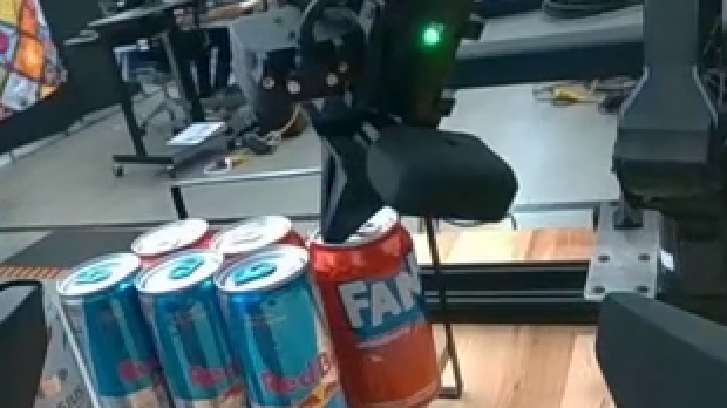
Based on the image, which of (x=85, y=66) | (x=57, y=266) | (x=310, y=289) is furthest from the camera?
(x=85, y=66)

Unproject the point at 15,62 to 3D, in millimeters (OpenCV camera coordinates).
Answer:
(-2656, -1084, 5460)

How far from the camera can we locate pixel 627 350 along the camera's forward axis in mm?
106

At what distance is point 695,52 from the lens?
0.53 metres

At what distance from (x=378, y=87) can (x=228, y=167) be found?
152.04 inches

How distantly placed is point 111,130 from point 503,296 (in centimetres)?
530.4

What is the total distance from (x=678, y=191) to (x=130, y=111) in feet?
14.03

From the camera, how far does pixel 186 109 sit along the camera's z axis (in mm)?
4720

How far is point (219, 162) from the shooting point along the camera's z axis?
4250mm

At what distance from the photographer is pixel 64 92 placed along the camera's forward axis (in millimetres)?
5724

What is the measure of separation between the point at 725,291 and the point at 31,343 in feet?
1.90

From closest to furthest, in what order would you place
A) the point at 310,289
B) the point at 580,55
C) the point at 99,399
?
the point at 310,289, the point at 99,399, the point at 580,55

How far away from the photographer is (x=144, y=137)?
15.878 feet

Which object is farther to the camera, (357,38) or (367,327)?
(367,327)

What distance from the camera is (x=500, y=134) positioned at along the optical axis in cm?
377.8

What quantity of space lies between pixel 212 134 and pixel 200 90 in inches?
22.52

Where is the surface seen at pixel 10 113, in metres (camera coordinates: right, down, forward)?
(-2.681, -0.686, 5.440)

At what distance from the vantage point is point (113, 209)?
12.828ft

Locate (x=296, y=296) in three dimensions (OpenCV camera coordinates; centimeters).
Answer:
(-3.5, 4.7, 38.6)

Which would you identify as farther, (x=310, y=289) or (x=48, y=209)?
(x=48, y=209)

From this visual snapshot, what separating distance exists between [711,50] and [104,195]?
401.4 cm

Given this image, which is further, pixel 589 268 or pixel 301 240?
pixel 589 268

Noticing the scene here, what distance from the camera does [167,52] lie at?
4.44m
